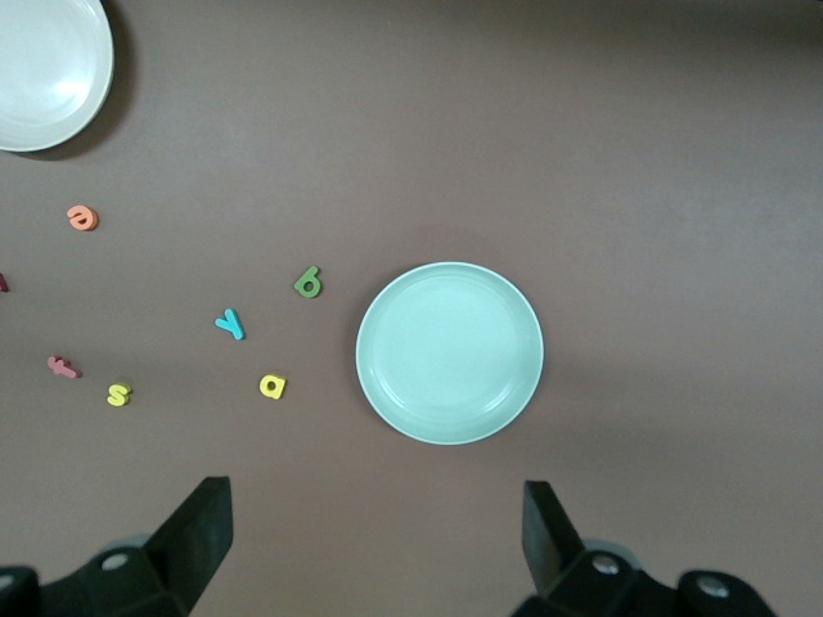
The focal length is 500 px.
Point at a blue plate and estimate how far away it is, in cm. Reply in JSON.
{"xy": [450, 339], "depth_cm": 54.7}
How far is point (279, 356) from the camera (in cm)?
55.2
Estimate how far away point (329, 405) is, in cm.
56.1
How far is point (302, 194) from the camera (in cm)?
52.5
